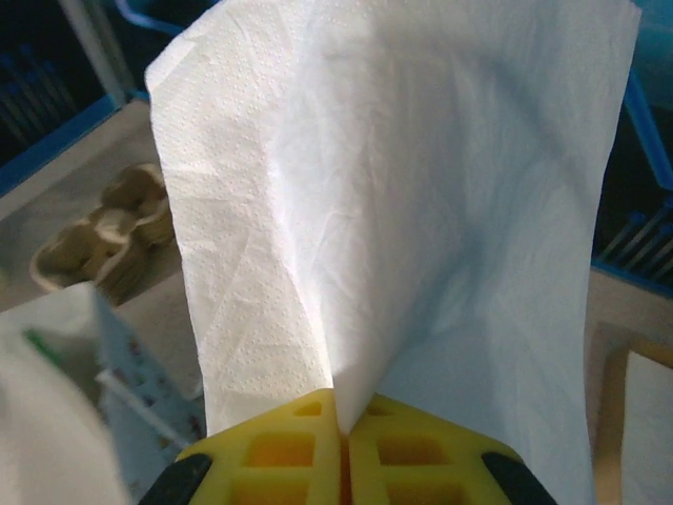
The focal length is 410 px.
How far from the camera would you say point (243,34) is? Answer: Its depth is about 112 mm.
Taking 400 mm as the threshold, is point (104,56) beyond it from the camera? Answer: Yes
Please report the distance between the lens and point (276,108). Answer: It's roughly 111 mm from the lens.
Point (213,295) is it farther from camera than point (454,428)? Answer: Yes
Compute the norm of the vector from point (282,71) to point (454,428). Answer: They're about 95 mm apart.
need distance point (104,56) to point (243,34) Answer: About 838 mm apart.
